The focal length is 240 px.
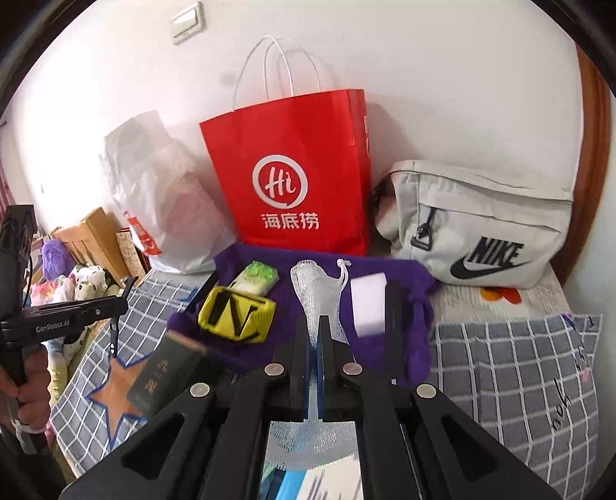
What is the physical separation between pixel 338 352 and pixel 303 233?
293 mm

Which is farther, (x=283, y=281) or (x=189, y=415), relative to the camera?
(x=283, y=281)

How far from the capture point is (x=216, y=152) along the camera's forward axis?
1.032ft

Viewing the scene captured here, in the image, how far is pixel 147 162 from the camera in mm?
281

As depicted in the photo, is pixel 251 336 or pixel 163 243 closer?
pixel 251 336

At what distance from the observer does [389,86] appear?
0.950ft

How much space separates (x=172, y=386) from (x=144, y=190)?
0.29 m

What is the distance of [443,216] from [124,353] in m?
0.57

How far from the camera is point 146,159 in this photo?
277 mm

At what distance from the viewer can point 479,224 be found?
26.0 cm

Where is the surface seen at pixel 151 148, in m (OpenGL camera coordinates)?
(-0.251, 0.176, -0.273)

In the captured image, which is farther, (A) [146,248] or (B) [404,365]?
(A) [146,248]

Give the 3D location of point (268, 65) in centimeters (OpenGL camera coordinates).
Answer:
(-7.8, 34.3, -30.2)

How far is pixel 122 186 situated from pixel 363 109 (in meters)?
0.41

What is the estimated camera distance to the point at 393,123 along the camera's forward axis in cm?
33.0

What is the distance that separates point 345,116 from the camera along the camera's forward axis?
9.54 inches

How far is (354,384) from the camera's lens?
71mm
